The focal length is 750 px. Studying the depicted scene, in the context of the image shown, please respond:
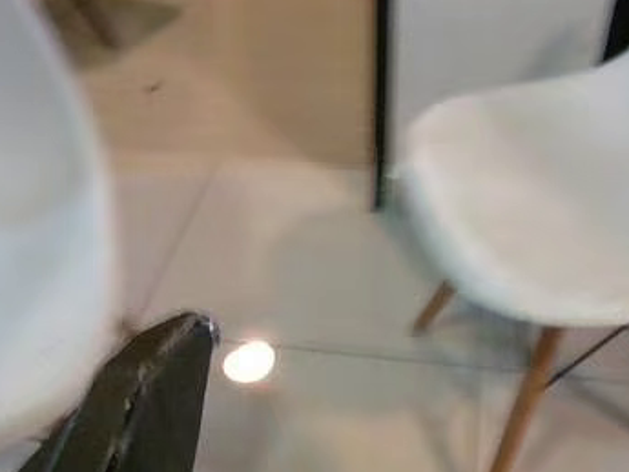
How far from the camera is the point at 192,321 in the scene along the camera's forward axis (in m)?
0.123

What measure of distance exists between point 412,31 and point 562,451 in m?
0.619

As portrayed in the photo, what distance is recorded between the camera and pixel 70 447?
0.077 m

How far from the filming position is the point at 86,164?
2.534 feet

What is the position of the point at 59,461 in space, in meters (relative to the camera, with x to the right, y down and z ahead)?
(-0.025, 0.023, 0.076)

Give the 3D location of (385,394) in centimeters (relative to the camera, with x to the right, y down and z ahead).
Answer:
(9.4, 20.9, 96.1)

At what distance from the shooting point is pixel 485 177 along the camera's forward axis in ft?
2.495

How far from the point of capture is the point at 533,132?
80.9 cm

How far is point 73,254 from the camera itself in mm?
726

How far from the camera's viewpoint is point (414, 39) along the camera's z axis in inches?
42.50

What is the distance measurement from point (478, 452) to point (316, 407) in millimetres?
215

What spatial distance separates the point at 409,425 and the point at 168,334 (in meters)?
0.861

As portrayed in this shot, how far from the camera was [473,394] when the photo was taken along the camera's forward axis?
0.952 meters

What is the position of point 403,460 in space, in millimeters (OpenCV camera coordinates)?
(111, 279, 906)

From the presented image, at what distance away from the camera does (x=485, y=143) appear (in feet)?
2.608
